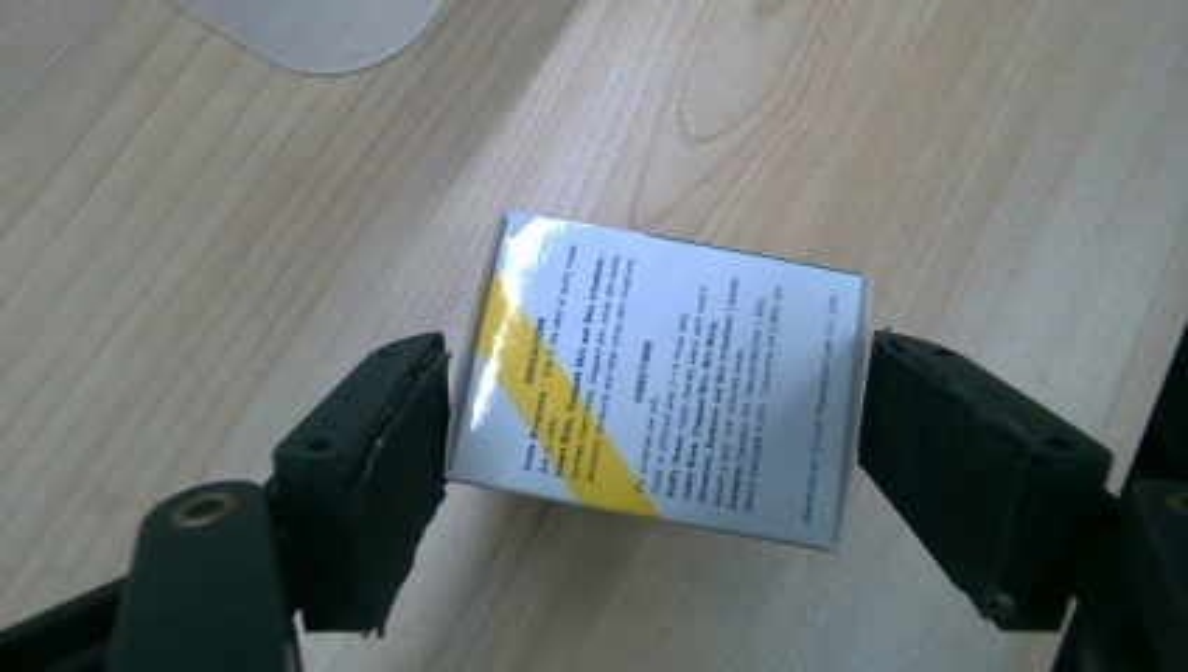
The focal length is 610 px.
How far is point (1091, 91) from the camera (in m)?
0.16
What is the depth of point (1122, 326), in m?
0.15
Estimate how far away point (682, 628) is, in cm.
13.3
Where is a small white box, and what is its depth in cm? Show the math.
Pixel: (662, 382)
Edge pixels: (475, 344), (858, 413)
Span in pixels = sqrt((858 - 475)^2 + (413 - 344)^2) = 389 px
Physical span ≈ 5.4 cm
Distance = focal length * physical span / span in pixels = 610 * 5.4 / 389 = 8.5 cm
